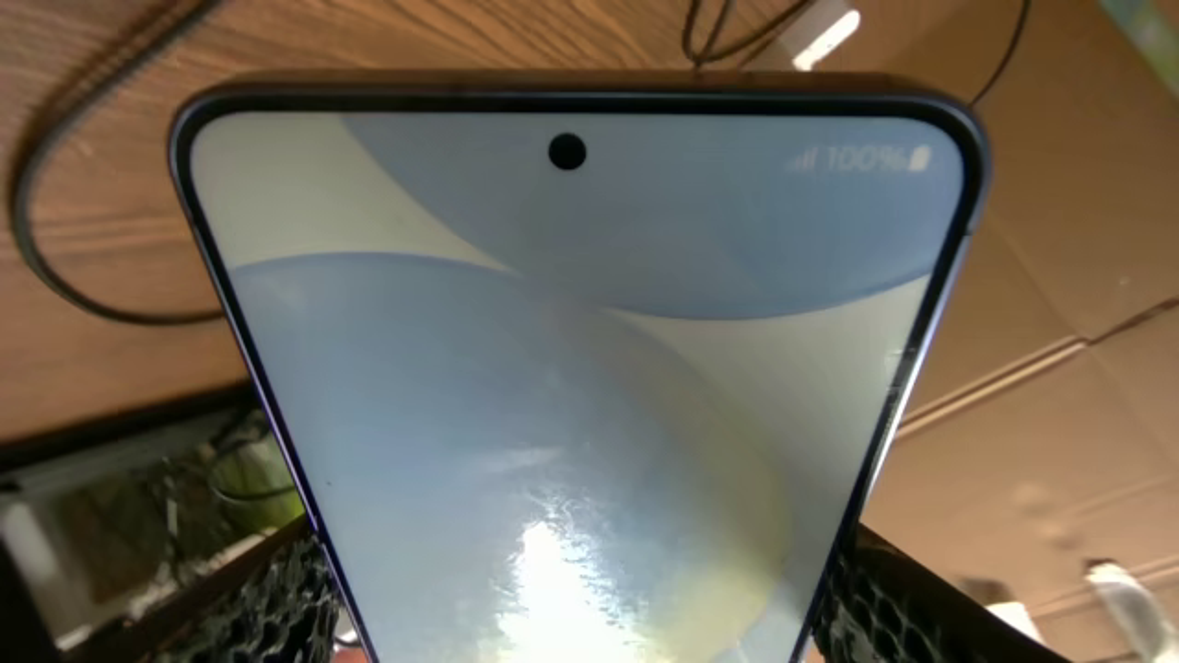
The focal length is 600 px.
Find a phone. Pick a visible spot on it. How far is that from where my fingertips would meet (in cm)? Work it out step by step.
Where the fingertips would meet: at (585, 544), depth ~ 9.5 cm
Phone: at (583, 282), depth ~ 6.2 cm
Forward = object depth - fingertip depth = 6.2 - 9.5 = -3.3 cm
Right of the fingertips ~ 0.0 cm
Down from the fingertips ~ -3.9 cm
Total distance = sqrt(forward**2 + right**2 + down**2) = sqrt((-3.3)**2 + 0.0**2 + (-3.9)**2) = 5.1 cm
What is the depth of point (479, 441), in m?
0.07
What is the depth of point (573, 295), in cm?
6.2
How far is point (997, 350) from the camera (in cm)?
79.4
